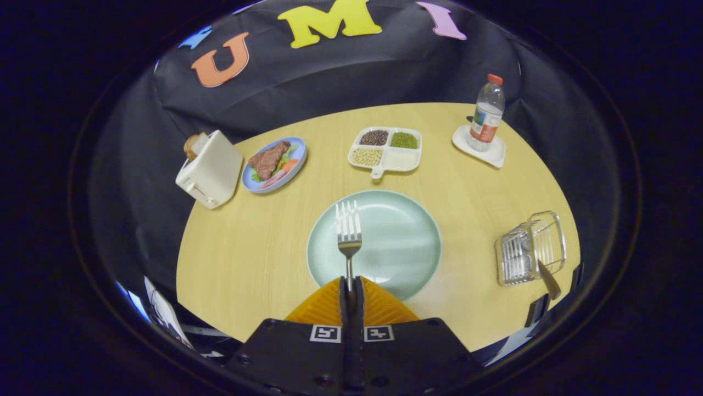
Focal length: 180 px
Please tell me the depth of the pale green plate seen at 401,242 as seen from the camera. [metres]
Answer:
Approx. 0.265 m.
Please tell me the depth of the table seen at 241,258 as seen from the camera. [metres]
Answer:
Approx. 0.298 m.
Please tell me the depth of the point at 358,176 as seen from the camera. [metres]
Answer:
Approx. 0.372 m.
